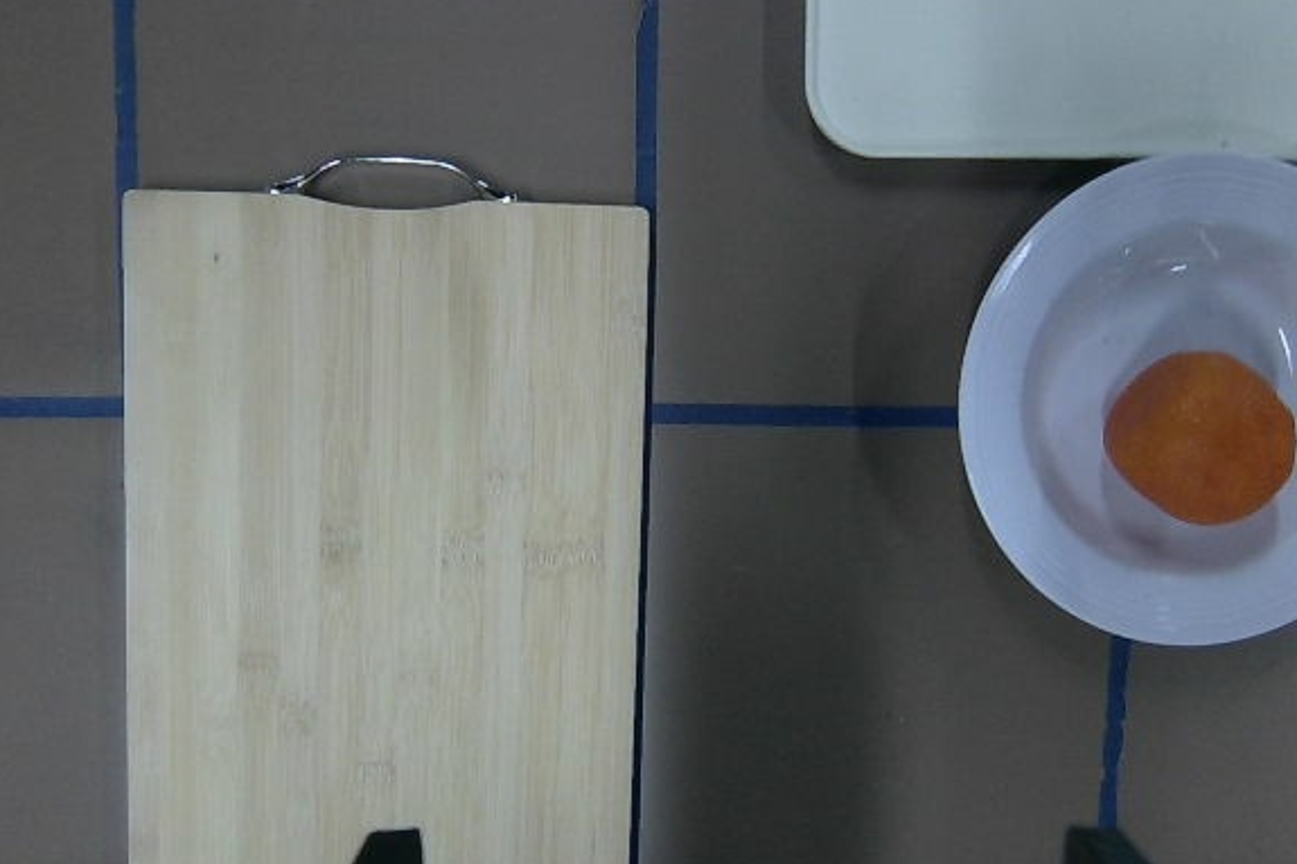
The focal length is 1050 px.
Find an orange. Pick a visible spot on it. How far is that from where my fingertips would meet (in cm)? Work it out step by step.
Where the fingertips would meet: at (734, 855), depth ≈ 16.0 cm
Orange: at (1201, 441), depth ≈ 44.4 cm
Ahead = object depth − fingertip depth = 44.4 − 16.0 = 28.4 cm
Right of the fingertips ≈ 22.0 cm
Down from the fingertips ≈ -7.4 cm
Distance = √(ahead² + right² + down²) = √(28.4² + 22.0² + (-7.4)²) = 36.7 cm
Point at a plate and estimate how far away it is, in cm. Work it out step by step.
Pixel: (1221, 251)
Edge pixels: (1163, 156), (1163, 641)
Size in pixels = 641 − 156 = 485 px
True size ≈ 22.2 cm
Distance from the camera = focal length × true size ÷ size in pixels = 1050 × 22.2 ÷ 485 = 48.1 cm
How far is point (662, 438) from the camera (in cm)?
50.4
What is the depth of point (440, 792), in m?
0.507
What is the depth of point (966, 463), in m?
0.478
